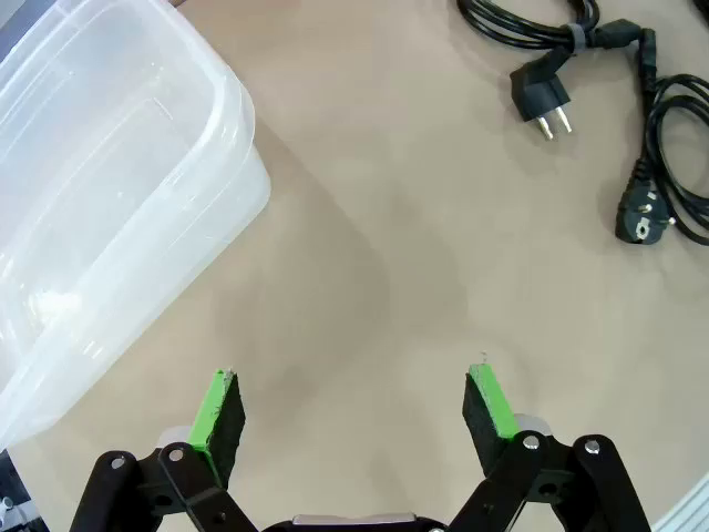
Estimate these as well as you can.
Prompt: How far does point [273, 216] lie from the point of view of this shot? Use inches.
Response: Depth: 10.2 inches.

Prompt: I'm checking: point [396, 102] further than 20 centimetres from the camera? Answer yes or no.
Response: Yes.

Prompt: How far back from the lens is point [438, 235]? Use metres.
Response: I'd estimate 0.244 metres.

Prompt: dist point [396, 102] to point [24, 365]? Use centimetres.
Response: ~27.5 centimetres

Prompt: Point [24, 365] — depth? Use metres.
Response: Point [24, 365] sits about 0.149 metres away.

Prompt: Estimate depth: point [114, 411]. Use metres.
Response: The depth is 0.260 metres.

